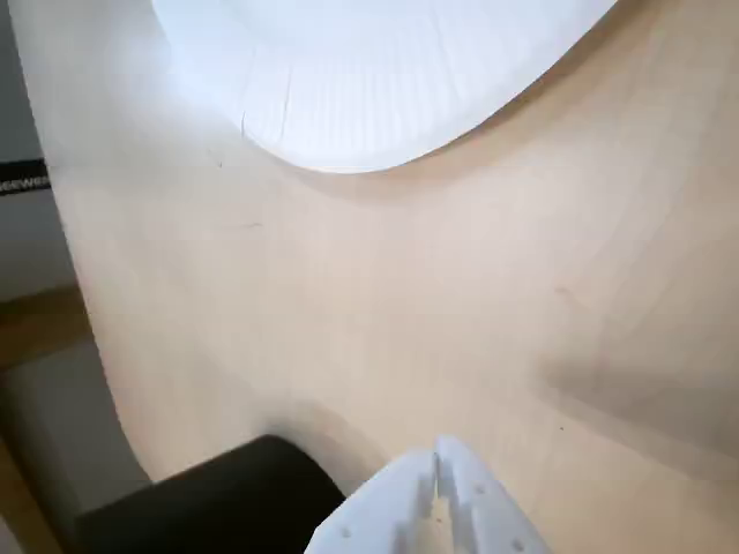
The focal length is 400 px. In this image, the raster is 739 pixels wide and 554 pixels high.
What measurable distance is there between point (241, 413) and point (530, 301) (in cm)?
15.5

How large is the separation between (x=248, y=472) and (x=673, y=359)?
15.0cm

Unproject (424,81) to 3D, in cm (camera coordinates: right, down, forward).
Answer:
(1.7, -4.4, 8.0)

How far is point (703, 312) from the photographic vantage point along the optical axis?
0.209ft

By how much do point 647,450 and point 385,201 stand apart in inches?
2.93

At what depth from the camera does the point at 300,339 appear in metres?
0.143

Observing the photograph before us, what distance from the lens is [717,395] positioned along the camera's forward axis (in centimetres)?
6.6

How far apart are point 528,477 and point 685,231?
64 millimetres

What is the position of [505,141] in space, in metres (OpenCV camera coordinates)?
(0.032, -0.031, 0.076)

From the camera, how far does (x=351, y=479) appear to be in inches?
5.92

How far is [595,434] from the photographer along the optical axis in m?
0.082

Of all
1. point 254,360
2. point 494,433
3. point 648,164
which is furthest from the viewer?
point 254,360

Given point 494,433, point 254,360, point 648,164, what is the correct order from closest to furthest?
point 648,164 < point 494,433 < point 254,360

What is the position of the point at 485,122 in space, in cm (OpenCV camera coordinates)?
(2.8, -3.4, 7.7)

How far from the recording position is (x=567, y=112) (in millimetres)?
68

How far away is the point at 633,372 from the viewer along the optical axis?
7.3 centimetres

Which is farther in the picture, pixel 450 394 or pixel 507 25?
pixel 450 394

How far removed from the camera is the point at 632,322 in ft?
0.233

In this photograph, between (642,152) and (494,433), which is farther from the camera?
(494,433)

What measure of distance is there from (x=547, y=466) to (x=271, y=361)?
0.337 feet

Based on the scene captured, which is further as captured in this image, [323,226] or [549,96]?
[323,226]

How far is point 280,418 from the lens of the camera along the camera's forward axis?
0.569ft

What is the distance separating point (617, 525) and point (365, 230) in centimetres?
8.8
